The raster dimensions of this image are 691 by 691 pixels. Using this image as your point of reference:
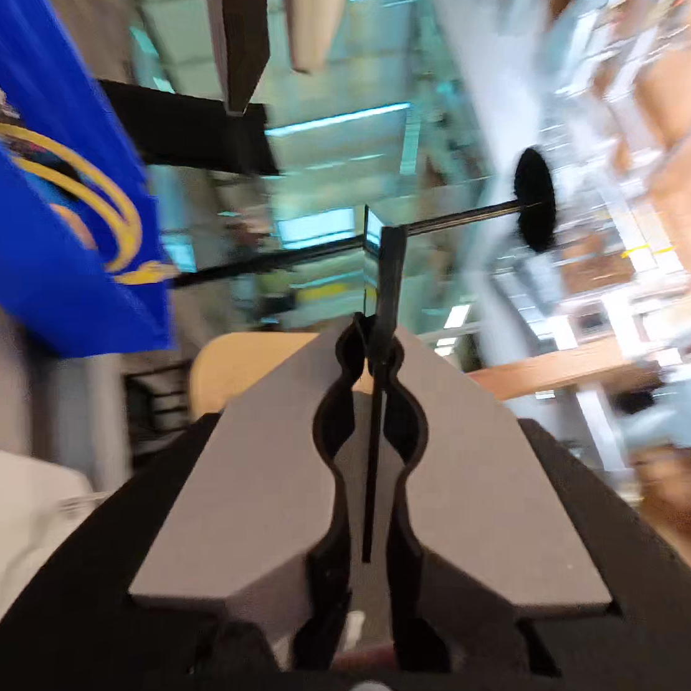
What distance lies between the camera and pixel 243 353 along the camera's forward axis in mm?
400

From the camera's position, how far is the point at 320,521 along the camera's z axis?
73 mm

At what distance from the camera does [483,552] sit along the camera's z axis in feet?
0.223

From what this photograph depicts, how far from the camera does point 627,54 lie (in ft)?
9.404

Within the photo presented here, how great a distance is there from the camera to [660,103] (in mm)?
3254

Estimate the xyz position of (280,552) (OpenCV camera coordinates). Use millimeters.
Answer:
(-9, 29, 69)

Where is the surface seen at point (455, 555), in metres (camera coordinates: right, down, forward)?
(0.015, 0.029, 0.067)

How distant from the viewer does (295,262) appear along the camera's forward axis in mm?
1885

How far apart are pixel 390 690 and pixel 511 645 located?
1.6cm

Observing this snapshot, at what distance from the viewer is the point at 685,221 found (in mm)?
3217

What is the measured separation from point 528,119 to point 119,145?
357.3cm

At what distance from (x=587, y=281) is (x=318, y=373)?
4310mm

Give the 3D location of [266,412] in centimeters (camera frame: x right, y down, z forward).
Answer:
(-1.5, 1.3, 9.6)

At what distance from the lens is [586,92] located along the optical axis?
3.061m

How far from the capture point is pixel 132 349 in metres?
0.513
